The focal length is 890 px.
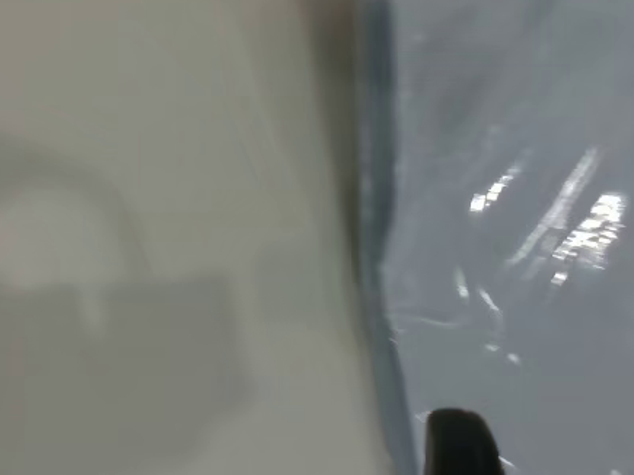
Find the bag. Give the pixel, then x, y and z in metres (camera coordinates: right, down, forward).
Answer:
(480,128), at (0.055, -0.036, 0.300)

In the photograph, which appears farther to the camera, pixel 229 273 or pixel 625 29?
pixel 625 29

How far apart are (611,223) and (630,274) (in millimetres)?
21

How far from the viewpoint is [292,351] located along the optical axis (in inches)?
10.66

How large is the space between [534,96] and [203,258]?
131 mm

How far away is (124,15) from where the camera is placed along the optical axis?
0.252m

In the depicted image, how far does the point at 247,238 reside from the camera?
0.872 feet

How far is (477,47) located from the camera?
299mm

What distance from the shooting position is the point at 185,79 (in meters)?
0.259

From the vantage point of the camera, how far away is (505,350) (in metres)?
0.305

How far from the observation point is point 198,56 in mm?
262

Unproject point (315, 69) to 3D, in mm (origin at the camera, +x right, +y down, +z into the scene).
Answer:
(0, -52, 278)

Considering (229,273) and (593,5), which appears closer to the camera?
(229,273)

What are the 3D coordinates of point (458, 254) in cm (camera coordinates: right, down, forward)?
(4.7, 0.6, 29.7)

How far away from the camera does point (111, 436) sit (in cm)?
24.6

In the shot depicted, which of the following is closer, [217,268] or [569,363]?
[217,268]

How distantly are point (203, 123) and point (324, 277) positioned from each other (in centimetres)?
6.0
